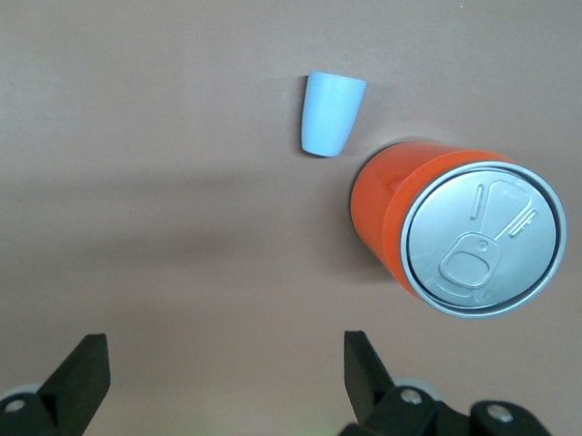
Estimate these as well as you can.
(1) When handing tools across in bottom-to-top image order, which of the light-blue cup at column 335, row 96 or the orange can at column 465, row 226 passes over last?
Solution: the light-blue cup
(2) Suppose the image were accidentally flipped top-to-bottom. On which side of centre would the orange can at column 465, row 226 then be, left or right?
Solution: right
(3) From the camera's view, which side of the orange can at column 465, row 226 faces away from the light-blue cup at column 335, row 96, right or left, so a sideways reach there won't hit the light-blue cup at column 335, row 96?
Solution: right
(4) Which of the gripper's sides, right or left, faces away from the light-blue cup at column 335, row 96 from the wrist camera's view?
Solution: left
